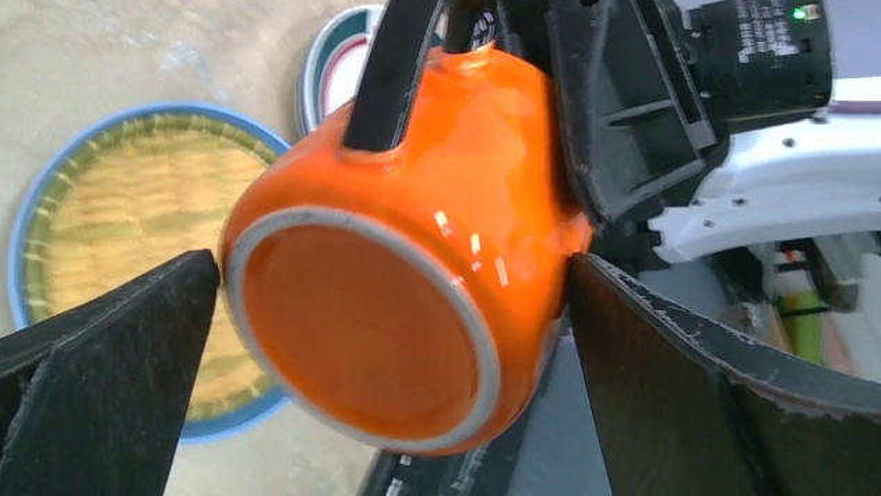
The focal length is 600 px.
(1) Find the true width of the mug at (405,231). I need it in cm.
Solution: Around 6.8cm across.
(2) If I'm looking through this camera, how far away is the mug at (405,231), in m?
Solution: Its depth is about 0.116m.
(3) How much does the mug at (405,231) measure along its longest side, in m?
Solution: That's around 0.108m.
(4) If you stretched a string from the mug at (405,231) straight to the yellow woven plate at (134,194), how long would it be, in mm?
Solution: 283mm or so.
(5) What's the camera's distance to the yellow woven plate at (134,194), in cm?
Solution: I'd estimate 34.7cm.
